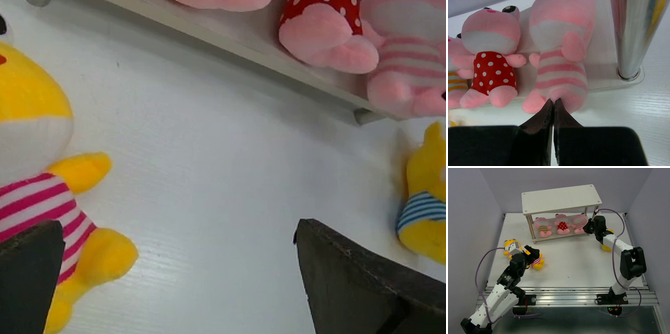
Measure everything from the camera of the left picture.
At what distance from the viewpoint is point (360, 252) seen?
0.109 metres

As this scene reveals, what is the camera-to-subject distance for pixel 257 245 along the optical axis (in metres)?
0.437

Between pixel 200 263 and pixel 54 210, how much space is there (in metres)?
0.175

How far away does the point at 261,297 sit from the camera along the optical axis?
1.397 feet

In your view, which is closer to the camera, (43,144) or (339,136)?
(43,144)

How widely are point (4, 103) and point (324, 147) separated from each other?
41.5cm

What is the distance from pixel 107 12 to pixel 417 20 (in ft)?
1.083

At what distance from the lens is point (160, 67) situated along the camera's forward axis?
0.398 meters

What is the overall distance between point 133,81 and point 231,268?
196 millimetres

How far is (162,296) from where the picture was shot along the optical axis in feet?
1.148

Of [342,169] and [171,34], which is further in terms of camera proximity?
[342,169]

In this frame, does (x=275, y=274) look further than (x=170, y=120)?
Yes

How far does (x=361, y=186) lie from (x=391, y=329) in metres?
0.535

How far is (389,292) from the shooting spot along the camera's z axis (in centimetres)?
8.4

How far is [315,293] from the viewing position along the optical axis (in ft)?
0.430

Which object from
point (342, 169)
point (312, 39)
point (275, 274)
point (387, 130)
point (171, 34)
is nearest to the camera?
point (312, 39)

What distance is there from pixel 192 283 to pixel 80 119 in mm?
170

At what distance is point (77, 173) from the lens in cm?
26.8

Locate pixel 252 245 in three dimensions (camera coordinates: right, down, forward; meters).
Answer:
(0.029, 0.079, 0.432)

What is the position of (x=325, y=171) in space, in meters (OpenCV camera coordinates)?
(0.128, 0.006, 0.544)

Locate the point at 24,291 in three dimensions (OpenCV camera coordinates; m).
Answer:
(-0.055, 0.034, 0.113)

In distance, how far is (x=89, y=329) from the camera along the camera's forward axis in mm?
303

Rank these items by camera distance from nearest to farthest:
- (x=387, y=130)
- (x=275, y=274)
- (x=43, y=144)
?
(x=43, y=144) → (x=275, y=274) → (x=387, y=130)
